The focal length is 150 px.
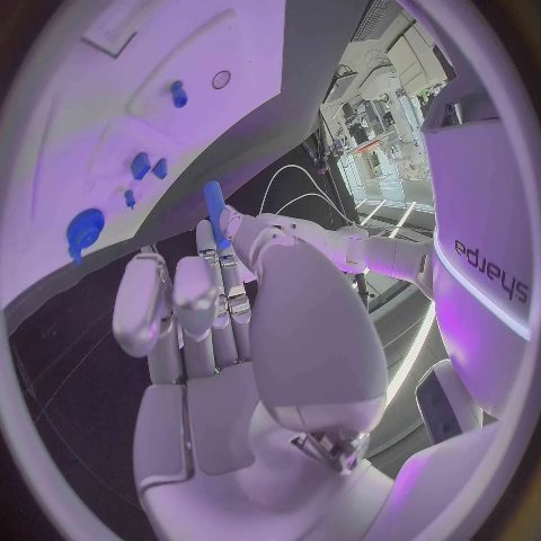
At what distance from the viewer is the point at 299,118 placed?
328 millimetres

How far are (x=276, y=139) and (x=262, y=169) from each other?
230 mm

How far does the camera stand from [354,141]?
7.430ft

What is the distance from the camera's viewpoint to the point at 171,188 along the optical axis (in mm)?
254

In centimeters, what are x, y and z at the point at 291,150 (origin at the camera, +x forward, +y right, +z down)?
(61.4, 12.2, -44.2)

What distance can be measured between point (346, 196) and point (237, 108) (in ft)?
4.852

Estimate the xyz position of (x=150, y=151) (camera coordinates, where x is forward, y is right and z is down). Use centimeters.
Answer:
(13.3, -14.1, -11.6)

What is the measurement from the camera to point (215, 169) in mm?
325

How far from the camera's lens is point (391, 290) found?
3.037 m

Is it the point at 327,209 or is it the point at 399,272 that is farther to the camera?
the point at 327,209

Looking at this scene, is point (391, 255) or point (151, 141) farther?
point (391, 255)

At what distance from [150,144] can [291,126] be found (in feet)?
1.214

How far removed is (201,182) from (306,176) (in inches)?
19.45

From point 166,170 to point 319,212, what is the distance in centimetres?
64.8

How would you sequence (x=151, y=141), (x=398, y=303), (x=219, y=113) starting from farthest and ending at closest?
(x=398, y=303), (x=219, y=113), (x=151, y=141)

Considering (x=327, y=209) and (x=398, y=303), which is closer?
(x=327, y=209)

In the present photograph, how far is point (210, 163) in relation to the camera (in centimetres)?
28.4

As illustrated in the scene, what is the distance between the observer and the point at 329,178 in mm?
618

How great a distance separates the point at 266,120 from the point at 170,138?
0.204m

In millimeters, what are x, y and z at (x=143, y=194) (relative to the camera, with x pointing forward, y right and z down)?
(192, -201, -100)

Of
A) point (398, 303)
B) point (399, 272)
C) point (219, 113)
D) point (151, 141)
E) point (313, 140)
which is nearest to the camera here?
point (151, 141)

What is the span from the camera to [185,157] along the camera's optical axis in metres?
0.201

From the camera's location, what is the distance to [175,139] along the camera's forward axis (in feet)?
0.490
